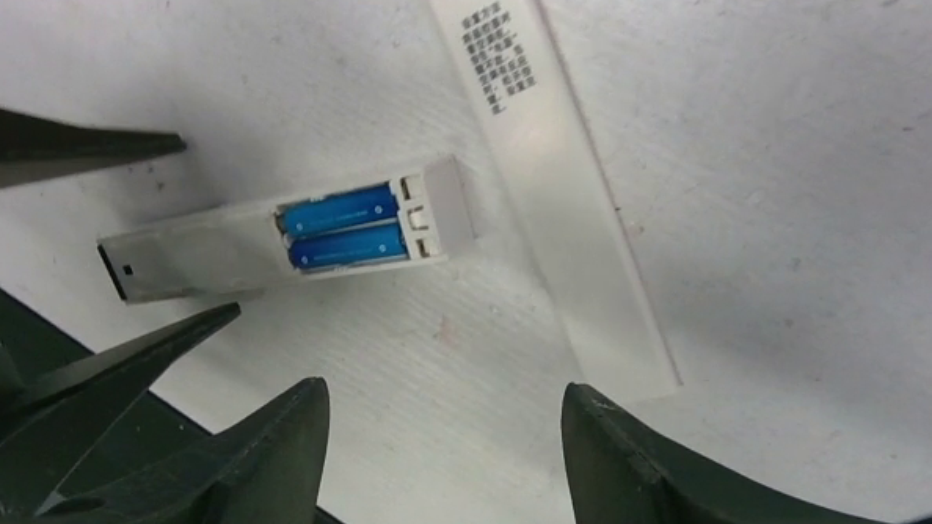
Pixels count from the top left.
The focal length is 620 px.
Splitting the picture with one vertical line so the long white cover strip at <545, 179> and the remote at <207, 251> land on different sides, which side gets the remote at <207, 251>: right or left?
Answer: left
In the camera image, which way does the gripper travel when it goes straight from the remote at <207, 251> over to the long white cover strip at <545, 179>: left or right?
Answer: right
